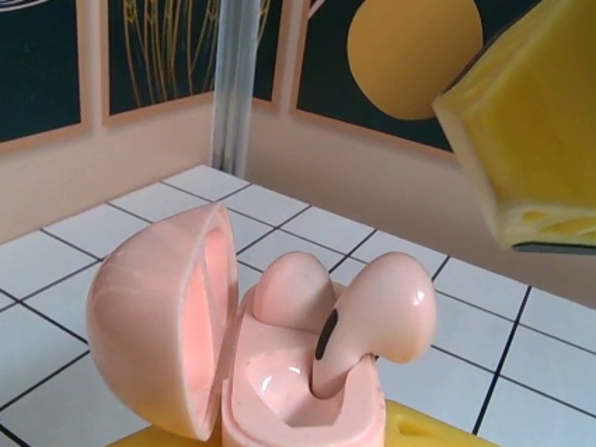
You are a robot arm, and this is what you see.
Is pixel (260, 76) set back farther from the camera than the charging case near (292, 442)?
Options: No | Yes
Yes

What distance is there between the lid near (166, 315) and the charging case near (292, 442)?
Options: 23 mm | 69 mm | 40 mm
23 mm

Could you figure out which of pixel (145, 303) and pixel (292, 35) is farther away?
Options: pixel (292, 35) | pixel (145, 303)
pixel (292, 35)

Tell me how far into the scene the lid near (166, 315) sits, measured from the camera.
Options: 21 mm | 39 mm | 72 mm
72 mm

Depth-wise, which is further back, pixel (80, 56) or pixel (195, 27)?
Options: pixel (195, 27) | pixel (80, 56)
pixel (195, 27)

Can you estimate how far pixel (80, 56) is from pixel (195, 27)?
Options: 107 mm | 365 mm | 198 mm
198 mm

